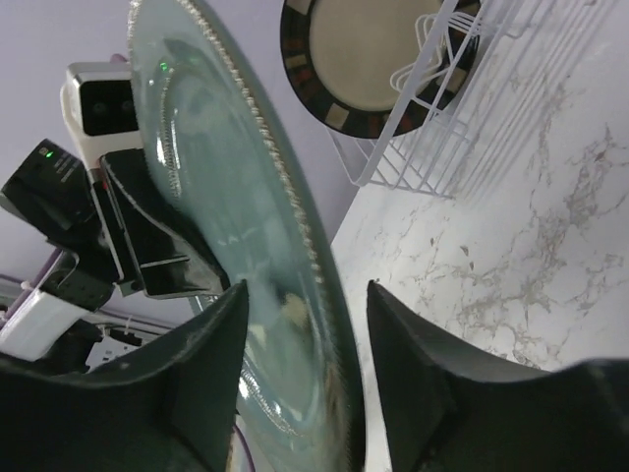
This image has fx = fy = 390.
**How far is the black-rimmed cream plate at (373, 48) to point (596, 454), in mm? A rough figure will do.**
Around 482 mm.

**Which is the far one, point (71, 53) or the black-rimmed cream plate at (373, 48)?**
Point (71, 53) is farther.

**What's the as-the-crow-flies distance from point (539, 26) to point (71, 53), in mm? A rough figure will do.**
Roughly 653 mm.

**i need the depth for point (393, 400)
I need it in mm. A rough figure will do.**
The camera is 95 mm from point (393, 400).

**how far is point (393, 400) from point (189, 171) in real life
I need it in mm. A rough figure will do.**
About 142 mm.

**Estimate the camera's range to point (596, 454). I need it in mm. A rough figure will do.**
Roughly 33 mm.

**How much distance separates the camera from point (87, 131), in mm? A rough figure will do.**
Maybe 254 mm.

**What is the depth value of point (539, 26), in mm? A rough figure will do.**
Point (539, 26) sits about 365 mm away.

